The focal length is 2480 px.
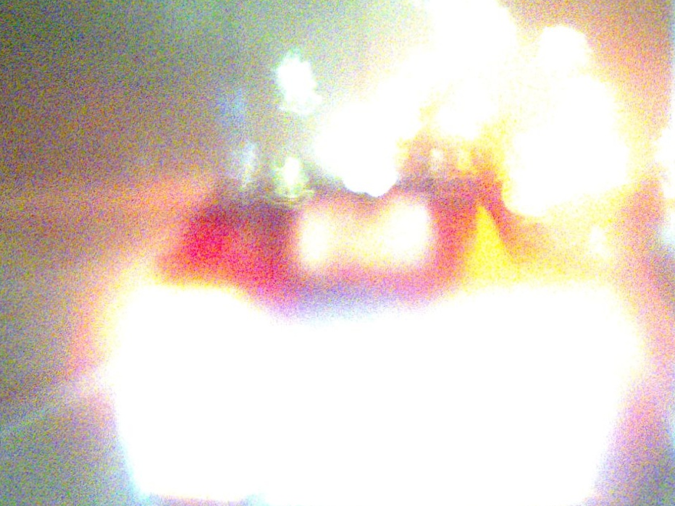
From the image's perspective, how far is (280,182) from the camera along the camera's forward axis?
8.15 meters

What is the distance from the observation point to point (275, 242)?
8298mm

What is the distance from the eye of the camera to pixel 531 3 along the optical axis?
40376 mm

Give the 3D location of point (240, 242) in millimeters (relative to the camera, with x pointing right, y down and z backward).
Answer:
(-326, -36, -8378)

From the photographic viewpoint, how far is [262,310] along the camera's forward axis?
8.03 m

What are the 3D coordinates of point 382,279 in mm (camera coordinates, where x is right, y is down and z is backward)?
(147, 85, -8141)

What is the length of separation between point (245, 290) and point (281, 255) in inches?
6.8

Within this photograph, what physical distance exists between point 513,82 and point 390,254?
1277 inches

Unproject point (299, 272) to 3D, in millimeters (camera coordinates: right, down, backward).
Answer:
(-124, 63, -8072)

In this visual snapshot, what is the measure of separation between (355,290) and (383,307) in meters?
0.12

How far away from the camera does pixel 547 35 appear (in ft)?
132

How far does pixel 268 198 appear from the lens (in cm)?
867

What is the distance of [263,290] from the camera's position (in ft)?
26.5

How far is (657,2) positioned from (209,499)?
108ft

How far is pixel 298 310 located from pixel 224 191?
1.49 feet

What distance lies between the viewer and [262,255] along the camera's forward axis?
324 inches

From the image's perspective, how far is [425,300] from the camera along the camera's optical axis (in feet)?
26.4
